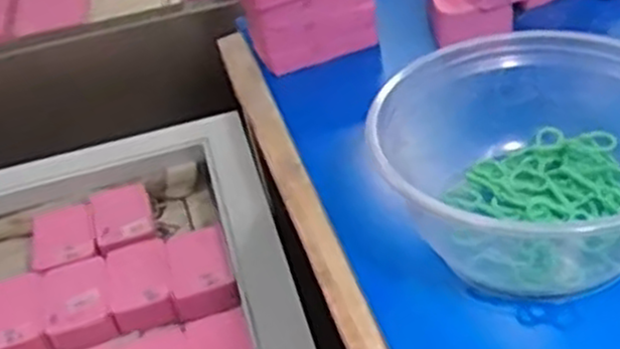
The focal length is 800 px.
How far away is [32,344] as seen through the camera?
58.9 cm

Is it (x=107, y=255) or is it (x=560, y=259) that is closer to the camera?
(x=560, y=259)

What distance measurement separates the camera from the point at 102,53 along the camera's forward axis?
78.4 cm

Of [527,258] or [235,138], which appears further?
[235,138]

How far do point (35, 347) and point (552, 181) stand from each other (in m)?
0.407

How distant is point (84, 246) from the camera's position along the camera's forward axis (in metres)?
0.657

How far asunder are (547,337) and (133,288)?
14.63 inches

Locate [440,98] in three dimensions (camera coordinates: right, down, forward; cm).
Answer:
(6.0, -3.5, 36.2)

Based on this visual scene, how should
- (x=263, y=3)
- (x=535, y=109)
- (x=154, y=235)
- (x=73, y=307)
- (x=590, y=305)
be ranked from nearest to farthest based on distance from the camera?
(x=590, y=305)
(x=535, y=109)
(x=263, y=3)
(x=73, y=307)
(x=154, y=235)

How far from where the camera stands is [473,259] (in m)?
0.322

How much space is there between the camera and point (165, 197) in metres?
0.729

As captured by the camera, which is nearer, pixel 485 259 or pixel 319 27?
pixel 485 259

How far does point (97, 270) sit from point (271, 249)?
0.433 feet

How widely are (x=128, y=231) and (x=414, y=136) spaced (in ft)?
1.175

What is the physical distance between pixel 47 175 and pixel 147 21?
177 mm

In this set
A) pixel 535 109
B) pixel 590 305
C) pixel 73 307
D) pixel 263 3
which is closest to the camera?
pixel 590 305

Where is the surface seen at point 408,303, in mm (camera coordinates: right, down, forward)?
(42, 54, 333)

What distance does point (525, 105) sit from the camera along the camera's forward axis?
0.368 meters

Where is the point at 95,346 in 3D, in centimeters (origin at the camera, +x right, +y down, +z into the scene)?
(-15.3, 12.4, 59.2)

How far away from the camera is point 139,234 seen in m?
0.663

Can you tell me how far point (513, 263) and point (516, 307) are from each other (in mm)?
19

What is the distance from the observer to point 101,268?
2.068 ft

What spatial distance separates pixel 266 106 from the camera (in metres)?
0.464
